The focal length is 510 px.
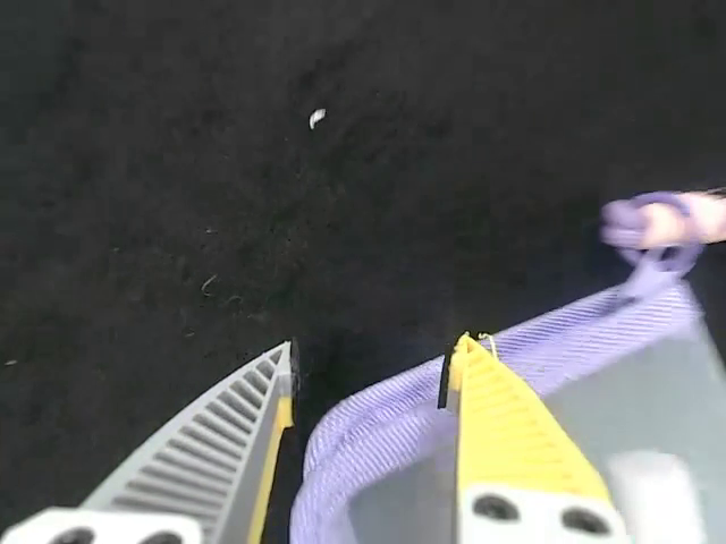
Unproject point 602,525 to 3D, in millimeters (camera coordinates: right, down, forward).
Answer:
(35, 37, 74)

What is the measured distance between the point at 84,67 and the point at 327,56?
0.093m

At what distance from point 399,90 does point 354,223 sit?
58mm

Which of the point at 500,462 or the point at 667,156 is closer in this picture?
the point at 500,462

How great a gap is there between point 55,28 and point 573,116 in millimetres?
207

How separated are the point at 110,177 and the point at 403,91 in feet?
0.381

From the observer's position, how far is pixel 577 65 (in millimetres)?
214

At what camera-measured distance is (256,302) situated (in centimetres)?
18.6

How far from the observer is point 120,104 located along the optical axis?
19.4cm

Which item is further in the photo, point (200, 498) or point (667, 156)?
point (667, 156)

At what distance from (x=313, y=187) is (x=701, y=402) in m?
0.160

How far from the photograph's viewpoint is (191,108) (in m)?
0.196

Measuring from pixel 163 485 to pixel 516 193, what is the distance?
6.43 inches

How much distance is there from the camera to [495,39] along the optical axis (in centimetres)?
21.3

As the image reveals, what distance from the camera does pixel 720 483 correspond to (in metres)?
0.190

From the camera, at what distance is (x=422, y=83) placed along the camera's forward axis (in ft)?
0.678

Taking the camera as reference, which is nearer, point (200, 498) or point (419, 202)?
point (200, 498)

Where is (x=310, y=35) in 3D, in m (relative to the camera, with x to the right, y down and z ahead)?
(-0.021, -0.094, 0.206)

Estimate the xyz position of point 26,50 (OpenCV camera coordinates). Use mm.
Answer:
(-128, -84, 194)

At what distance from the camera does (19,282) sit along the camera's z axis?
0.180m

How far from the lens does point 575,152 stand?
8.14 inches
